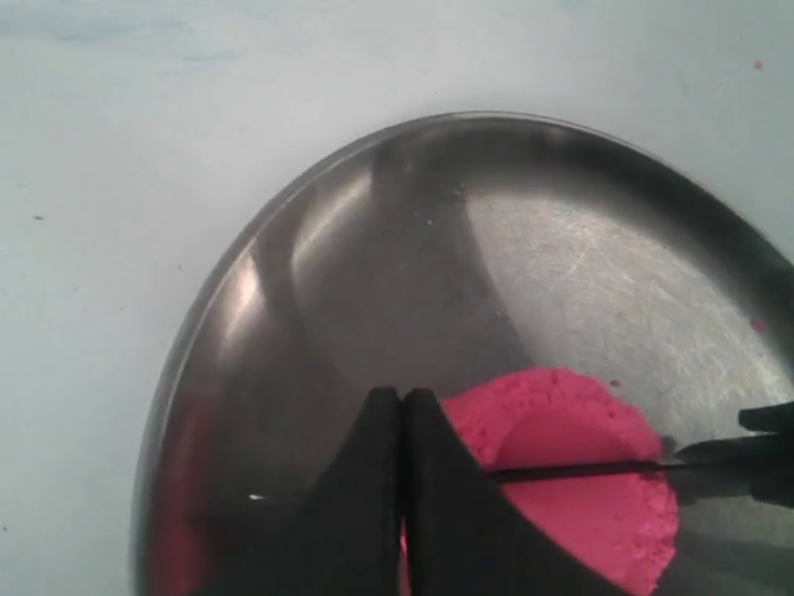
Prompt: What's the fingertip-to-target distance if the target is the dough?
Response: 6.4 cm.

Prompt: What left/right and up/down correction puts the plate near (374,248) dead ahead of the jaws?
Response: Left 0.8 cm and up 1.1 cm.

Prompt: How much should the end effector move right or left, up or down, and forward or back to get to the blade?
Response: Right 4.4 cm, down 2.5 cm and forward 2.1 cm.

